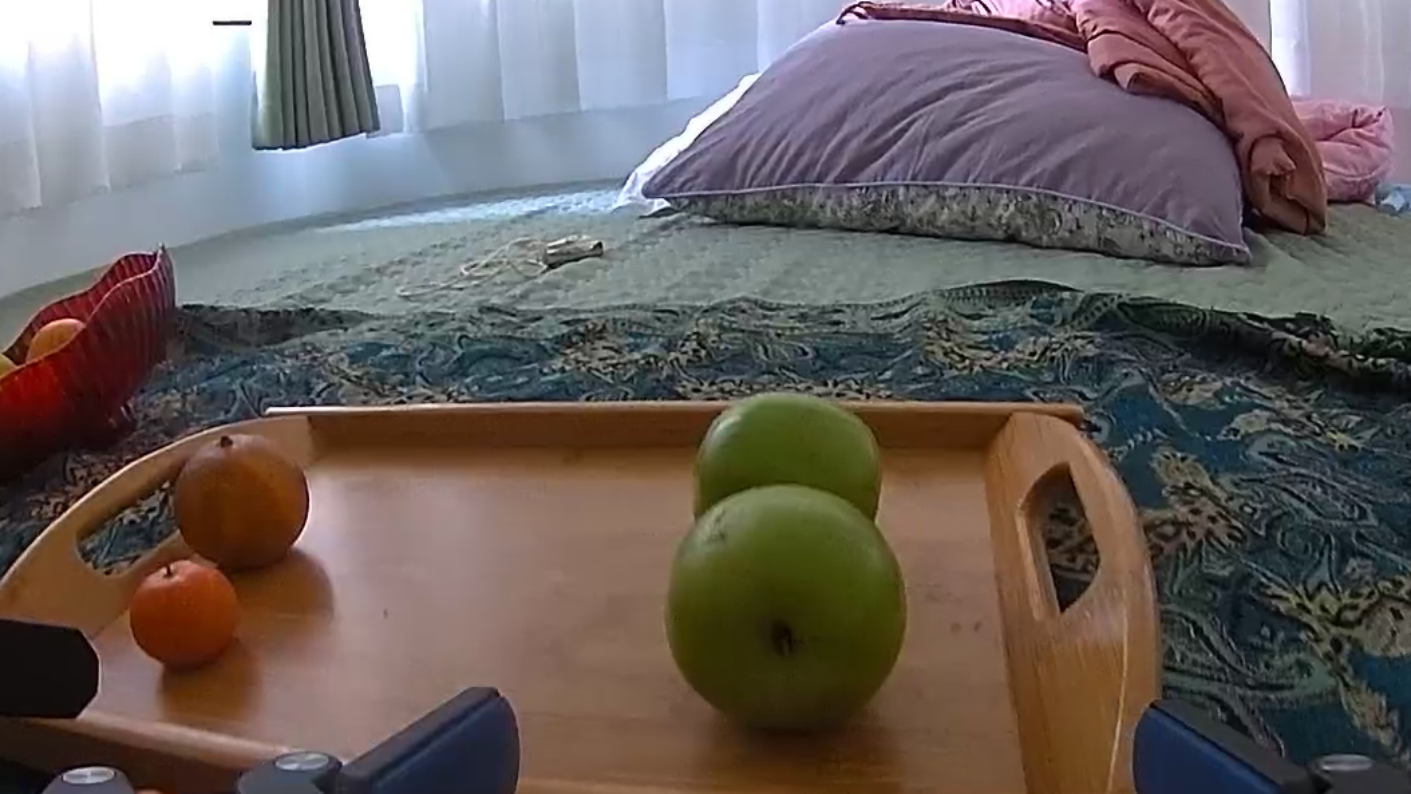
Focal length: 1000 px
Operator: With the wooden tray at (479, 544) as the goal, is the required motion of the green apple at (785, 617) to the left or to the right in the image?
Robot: Left.
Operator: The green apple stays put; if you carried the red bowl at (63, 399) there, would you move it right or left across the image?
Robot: Right.
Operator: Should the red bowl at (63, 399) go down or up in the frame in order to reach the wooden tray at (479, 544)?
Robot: Down.
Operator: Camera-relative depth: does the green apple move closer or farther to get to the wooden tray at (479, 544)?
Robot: Farther.
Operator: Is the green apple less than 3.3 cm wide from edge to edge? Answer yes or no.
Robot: No.
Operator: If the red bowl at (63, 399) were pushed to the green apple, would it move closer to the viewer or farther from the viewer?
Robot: Closer.
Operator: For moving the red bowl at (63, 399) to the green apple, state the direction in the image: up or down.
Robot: Down.
